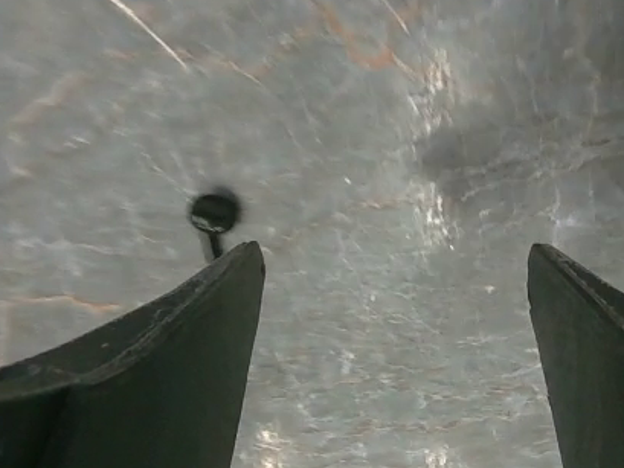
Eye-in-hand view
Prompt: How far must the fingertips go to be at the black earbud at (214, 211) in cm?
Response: 10.5

